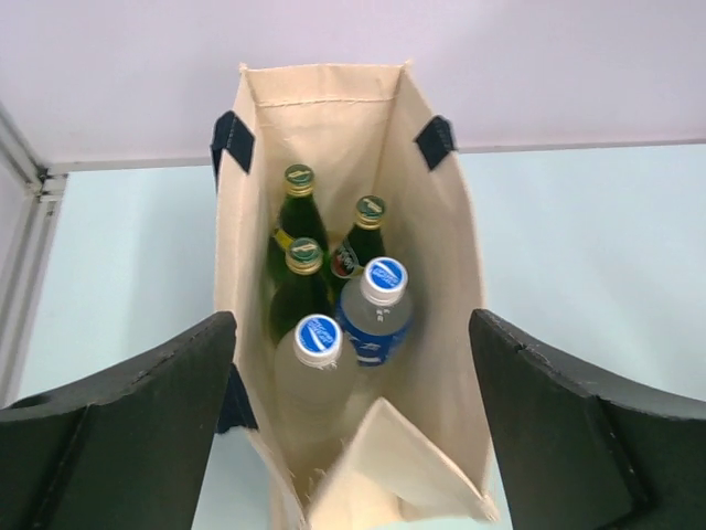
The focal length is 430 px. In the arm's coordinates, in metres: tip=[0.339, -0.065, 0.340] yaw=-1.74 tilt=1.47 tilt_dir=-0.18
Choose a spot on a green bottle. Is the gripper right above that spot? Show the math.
Green bottle: pixel (298, 220)
Going straight down, the gripper lands at: (324, 471)
Offset right in the image ≈ -0.037 m
Offset up in the image ≈ 0.198 m
Image right, in the arm's axes = (cos(yaw), sin(yaw)) = (cos(-1.74), sin(-1.74)) = (-0.168, -0.986)
Image up, in the arm's axes = (-sin(yaw), cos(yaw)) = (0.986, -0.168)
Move = offset right * image right + offset up * image up = -0.037 * (-0.168, -0.986) + 0.198 * (0.986, -0.168) = (0.201, 0.003) m
Target = tip + move = (0.339, -0.065) + (0.201, 0.003) = (0.540, -0.062) m
Length of the move = sqrt(0.201^2 + 0.003^2) = 0.201 m
Lined up (within 0.02 m)? 0.201 >= 0.02, so no
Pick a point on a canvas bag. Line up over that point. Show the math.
Canvas bag: pixel (356, 122)
Going straight down, the gripper lands at: (324, 471)
Offset right in the image ≈ 0.013 m
Offset up in the image ≈ 0.256 m
Image right, in the arm's axes = (cos(yaw), sin(yaw)) = (cos(-1.74), sin(-1.74)) = (-0.168, -0.986)
Image up, in the arm's axes = (-sin(yaw), cos(yaw)) = (0.986, -0.168)
Move = offset right * image right + offset up * image up = 0.013 * (-0.168, -0.986) + 0.256 * (0.986, -0.168) = (0.250, -0.056) m
Target = tip + move = (0.339, -0.065) + (0.250, -0.056) = (0.589, -0.121) m
Length of the move = sqrt(0.250^2 + (-0.056)^2) = 0.256 m
Lined up before moving (within 0.02 m)? 0.256 >= 0.02, so no
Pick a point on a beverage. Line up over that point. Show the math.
Beverage: pixel (361, 245)
Going straight down, the gripper lands at: (324, 471)
Offset right in the image ≈ 0.023 m
Offset up in the image ≈ 0.168 m
Image right, in the arm's axes = (cos(yaw), sin(yaw)) = (cos(-1.74), sin(-1.74)) = (-0.168, -0.986)
Image up, in the arm's axes = (-sin(yaw), cos(yaw)) = (0.986, -0.168)
Move = offset right * image right + offset up * image up = 0.023 * (-0.168, -0.986) + 0.168 * (0.986, -0.168) = (0.162, -0.051) m
Target = tip + move = (0.339, -0.065) + (0.162, -0.051) = (0.501, -0.116) m
Length of the move = sqrt(0.162^2 + (-0.051)^2) = 0.170 m
Lined up before moving (within 0.02 m)? 0.170 >= 0.02, so no
